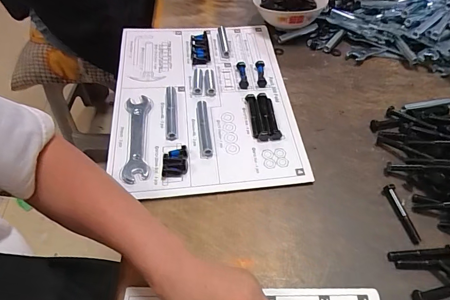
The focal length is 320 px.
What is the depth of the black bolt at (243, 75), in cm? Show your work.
Edge pixels: (240, 61), (244, 89)
True span across the line of sight ≈ 4.8 cm
Span in pixels = √((244 - 240)² + (89 - 61)²) = 28 px
Distance from the camera = focal length × true span / span in pixels = 320 × 4.8 / 28 = 54.9 cm
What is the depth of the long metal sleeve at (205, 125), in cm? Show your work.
Edge pixels: (201, 100), (207, 158)
True span across the line of sight ≈ 8.6 cm
Span in pixels = √((207 - 201)² + (158 - 100)²) = 58 px
Distance from the camera = focal length × true span / span in pixels = 320 × 8.6 / 58 = 47.4 cm
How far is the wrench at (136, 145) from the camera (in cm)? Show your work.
Edge pixels: (132, 99), (130, 185)
True span across the line of sight ≈ 12.3 cm
Span in pixels = √((132 - 130)² + (185 - 99)²) = 86 px
Distance from the camera = focal length × true span / span in pixels = 320 × 12.3 / 86 = 45.8 cm
